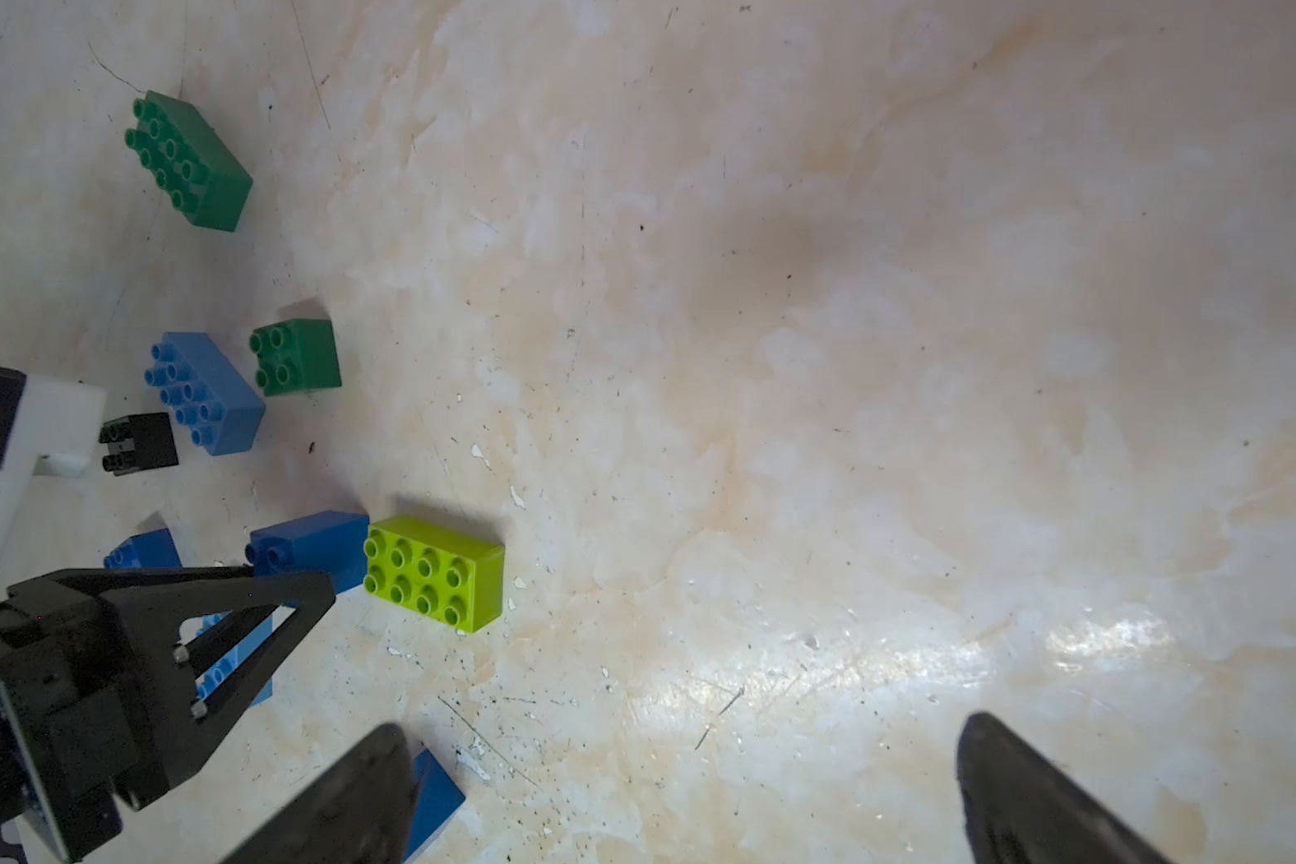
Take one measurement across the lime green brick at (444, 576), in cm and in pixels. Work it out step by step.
Physical size: about 6.8 cm
Edges: (364, 551), (502, 595)
Size in the image = sqrt((502 - 364)^2 + (595 - 551)^2) = 145 px
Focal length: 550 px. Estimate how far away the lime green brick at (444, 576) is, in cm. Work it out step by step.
Distance from the camera = focal length * physical size / size in the image = 550 * 6.8 / 145 = 25.8 cm
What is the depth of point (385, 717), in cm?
29.7
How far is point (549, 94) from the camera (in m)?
0.218
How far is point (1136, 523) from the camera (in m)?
0.161
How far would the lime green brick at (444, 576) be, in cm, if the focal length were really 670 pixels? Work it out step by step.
Distance from the camera = focal length * physical size / size in the image = 670 * 6.8 / 145 = 31.4 cm
